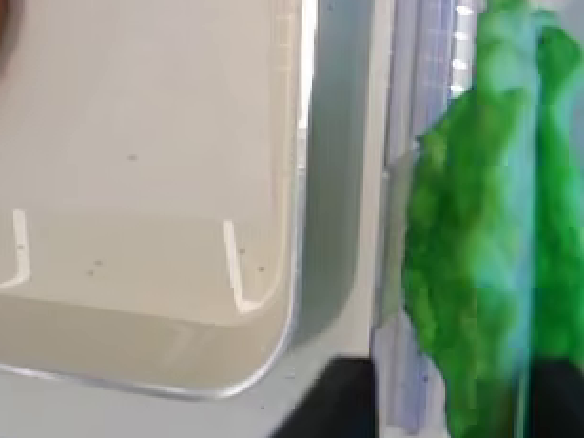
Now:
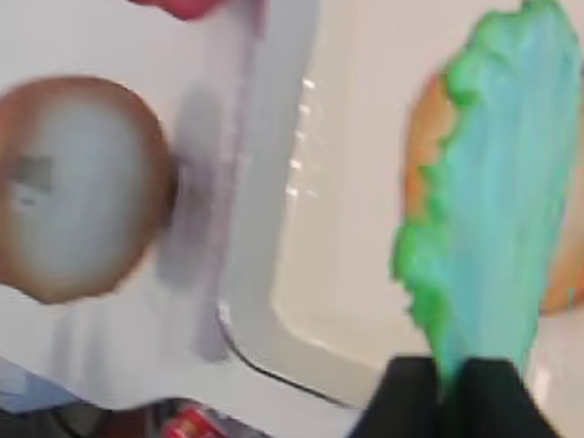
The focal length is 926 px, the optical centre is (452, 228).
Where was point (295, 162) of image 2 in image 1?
out of view
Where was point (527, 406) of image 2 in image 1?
on the gripper
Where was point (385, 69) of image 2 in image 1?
out of view
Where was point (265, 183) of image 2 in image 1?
out of view
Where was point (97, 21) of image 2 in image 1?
out of view
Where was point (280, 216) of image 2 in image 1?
out of view
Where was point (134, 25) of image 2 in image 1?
out of view
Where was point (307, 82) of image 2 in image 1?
out of view
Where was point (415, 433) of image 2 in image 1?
on the gripper
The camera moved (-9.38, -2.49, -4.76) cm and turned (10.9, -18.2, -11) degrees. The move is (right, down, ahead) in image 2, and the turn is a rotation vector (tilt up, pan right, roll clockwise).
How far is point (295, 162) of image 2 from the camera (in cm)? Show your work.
Match in image 1: out of view, so can't triangulate
Depth ≈ 40.5 cm
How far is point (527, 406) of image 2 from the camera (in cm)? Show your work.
Match in image 1: it moves with the camera, so can't triangulate
Depth ≈ 10.2 cm
